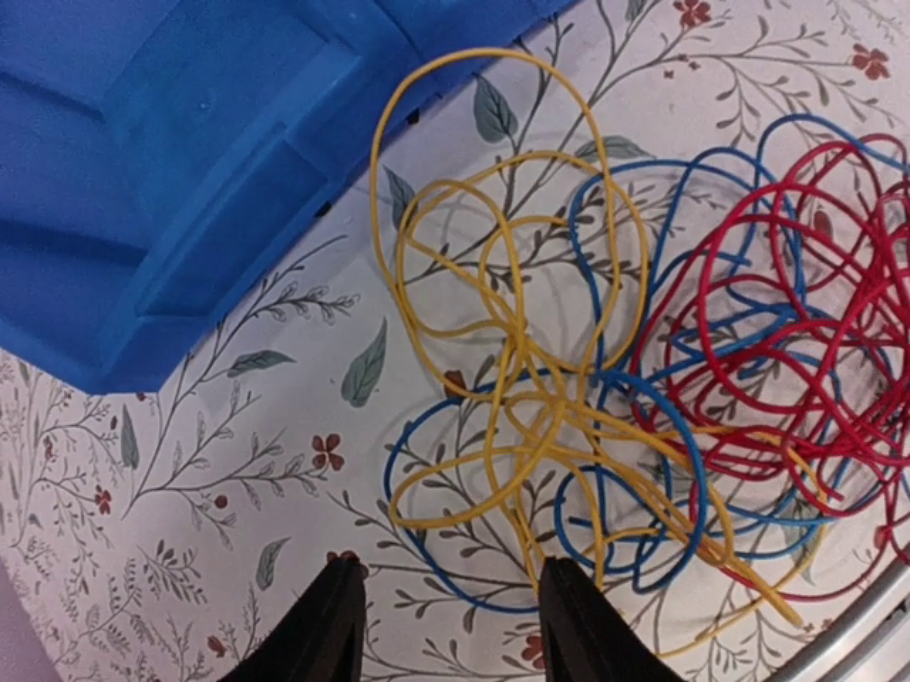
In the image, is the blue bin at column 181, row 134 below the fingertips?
No.
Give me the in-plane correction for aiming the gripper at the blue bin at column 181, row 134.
Left by 0.135 metres, up by 0.090 metres.
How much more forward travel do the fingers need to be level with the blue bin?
0.162 metres.
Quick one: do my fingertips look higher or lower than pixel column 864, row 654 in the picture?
Higher.
